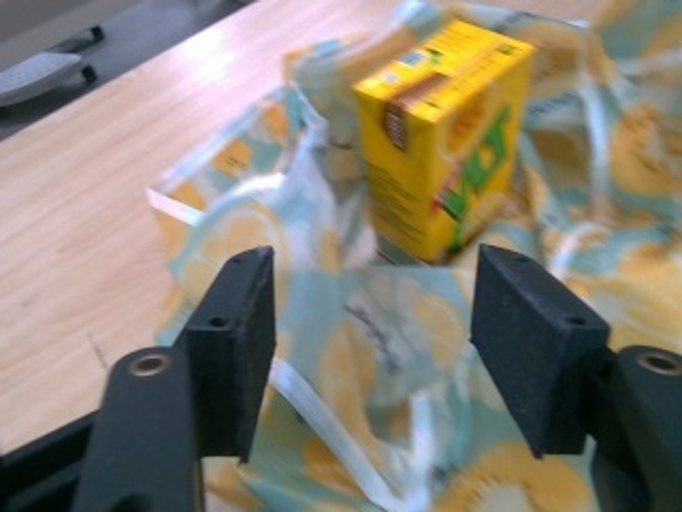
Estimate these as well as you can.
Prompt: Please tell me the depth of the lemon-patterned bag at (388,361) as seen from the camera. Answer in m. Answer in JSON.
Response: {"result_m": 0.20}

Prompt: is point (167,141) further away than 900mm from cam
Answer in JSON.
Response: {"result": false}

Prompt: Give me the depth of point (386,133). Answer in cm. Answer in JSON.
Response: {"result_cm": 18}

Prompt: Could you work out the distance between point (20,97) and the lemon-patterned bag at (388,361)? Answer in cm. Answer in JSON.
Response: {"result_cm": 177}

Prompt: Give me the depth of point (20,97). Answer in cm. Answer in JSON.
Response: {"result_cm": 148}

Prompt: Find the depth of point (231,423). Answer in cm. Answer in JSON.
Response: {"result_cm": 7}

